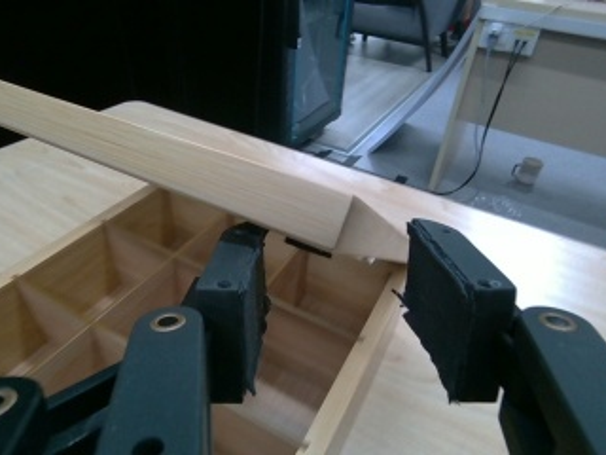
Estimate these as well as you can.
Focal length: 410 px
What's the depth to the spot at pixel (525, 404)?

6.9 cm

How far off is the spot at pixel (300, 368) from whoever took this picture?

28.3 cm

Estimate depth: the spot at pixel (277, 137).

170.5 cm

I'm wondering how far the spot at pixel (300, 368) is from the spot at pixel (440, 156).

158.8 cm

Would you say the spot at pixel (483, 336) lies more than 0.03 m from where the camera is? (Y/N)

Y

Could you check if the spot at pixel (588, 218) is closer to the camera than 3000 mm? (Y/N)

Y

